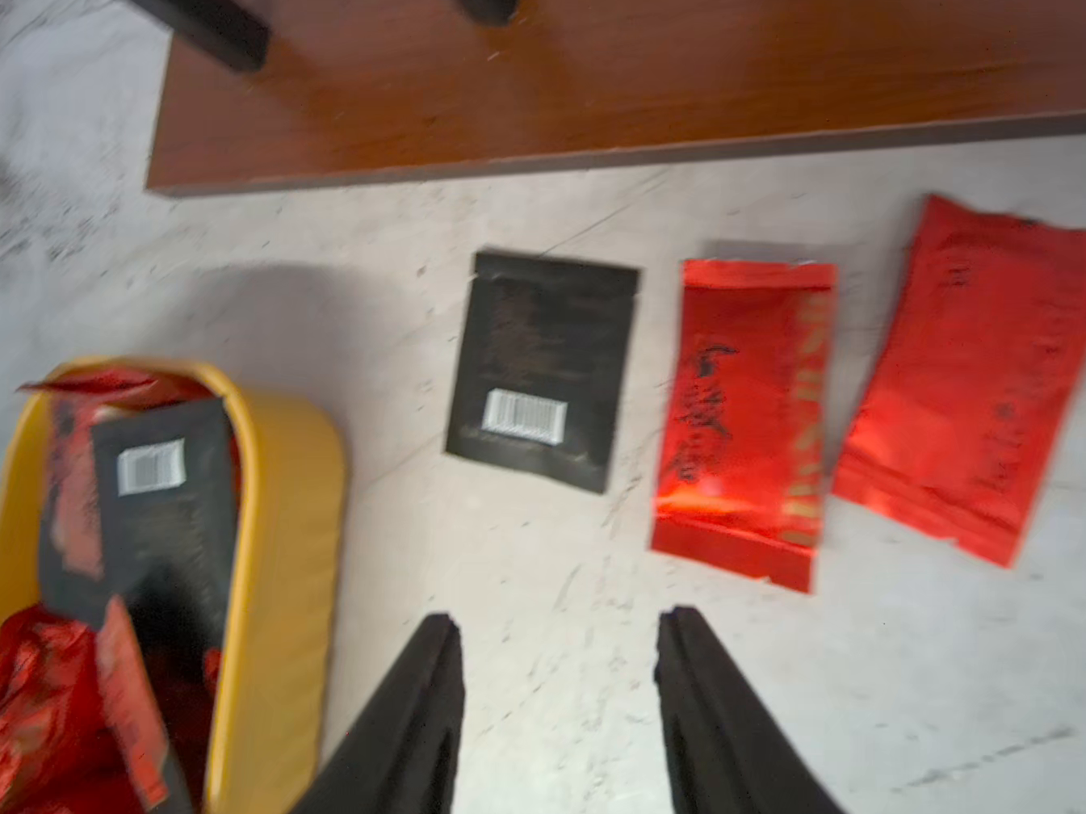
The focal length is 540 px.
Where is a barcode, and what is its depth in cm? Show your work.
Position in the image: (530, 417)
Edge pixels: (485, 409), (564, 424)
Span in the image = √((564 - 485)² + (424 - 409)²) = 80 px
True span ≈ 3.7 cm
Depth = focal length · true span / span in the image = 540 · 3.7 / 80 = 25.0 cm
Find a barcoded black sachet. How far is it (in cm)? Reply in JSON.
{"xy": [546, 333], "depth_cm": 23.7}
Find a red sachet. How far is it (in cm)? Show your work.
Position in the image: (1004, 299)
Edge pixels: (921, 530), (1028, 220)
Span in the image = √((1028 - 921)² + (530 - 220)²) = 328 px
True span ≈ 10.2 cm
Depth = focal length · true span / span in the image = 540 · 10.2 / 328 = 16.8 cm
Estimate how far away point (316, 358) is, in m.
0.286
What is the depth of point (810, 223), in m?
0.208
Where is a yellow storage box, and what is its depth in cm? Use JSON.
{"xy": [261, 770], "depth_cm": 21.0}
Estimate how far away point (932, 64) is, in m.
0.186
